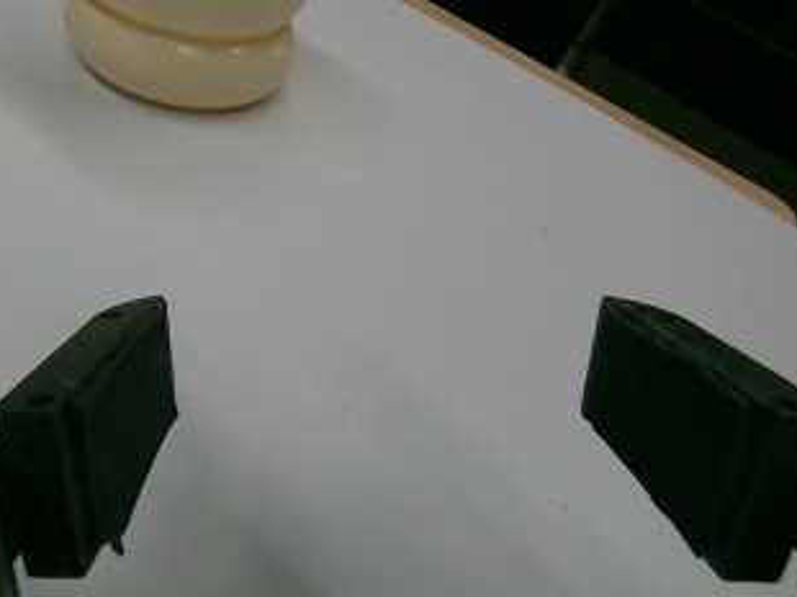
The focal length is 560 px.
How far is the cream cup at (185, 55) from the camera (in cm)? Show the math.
Real size ≈ 9.1 cm
Endpoints: (78, 55), (291, 55)
Size in the image = 291 - 78 = 213 px
Distance from the camera = focal length * real size / size in the image = 560 * 9.1 / 213 = 23.9 cm
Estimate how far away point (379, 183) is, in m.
0.251
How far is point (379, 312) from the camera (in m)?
0.200
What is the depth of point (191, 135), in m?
0.237
